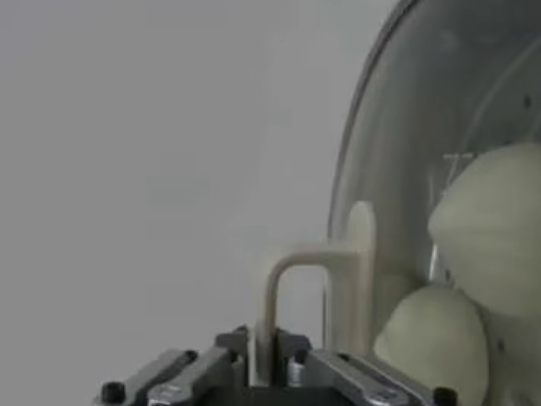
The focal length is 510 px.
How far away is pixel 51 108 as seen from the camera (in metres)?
0.507

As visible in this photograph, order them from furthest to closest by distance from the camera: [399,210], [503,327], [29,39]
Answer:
1. [29,39]
2. [399,210]
3. [503,327]

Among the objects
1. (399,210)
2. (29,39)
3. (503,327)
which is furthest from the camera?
(29,39)

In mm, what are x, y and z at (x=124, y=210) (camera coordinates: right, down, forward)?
(-152, 8, 518)

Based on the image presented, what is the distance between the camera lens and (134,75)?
0.512 meters

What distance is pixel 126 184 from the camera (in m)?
0.517

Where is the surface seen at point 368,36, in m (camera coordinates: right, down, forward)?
(0.101, -0.173, 0.534)

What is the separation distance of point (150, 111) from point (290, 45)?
0.159 metres

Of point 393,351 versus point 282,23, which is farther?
point 282,23

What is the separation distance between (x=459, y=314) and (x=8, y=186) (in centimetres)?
44.3

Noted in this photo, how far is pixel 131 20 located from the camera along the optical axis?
1.669 ft

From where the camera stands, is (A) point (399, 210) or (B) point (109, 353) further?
(B) point (109, 353)

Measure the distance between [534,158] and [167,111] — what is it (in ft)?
1.227

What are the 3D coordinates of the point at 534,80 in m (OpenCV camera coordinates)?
(0.122, -0.057, 0.240)

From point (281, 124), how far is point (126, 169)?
16.7 cm

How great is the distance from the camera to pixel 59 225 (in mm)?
513

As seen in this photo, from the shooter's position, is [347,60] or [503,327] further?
[347,60]

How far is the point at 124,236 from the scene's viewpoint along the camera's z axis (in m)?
0.519

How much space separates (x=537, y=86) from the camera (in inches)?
9.46

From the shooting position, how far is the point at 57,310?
514 mm

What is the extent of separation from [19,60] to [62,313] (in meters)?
0.263

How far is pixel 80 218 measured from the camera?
0.514 metres

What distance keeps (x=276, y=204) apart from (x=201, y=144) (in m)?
0.100
